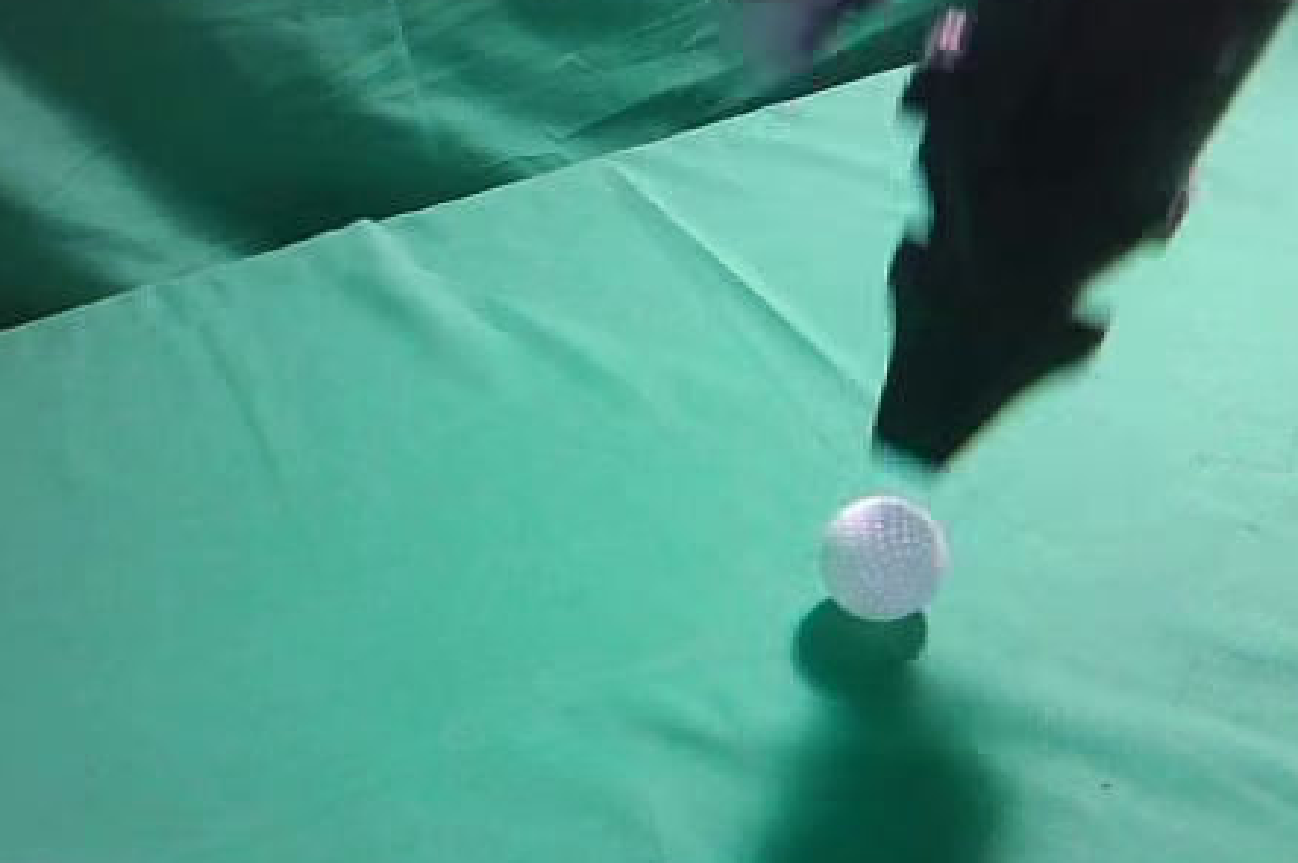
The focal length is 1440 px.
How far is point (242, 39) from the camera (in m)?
0.693
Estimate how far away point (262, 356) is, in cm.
64.4
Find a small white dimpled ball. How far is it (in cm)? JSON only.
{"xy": [885, 544], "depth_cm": 45.2}
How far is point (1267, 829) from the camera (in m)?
0.397
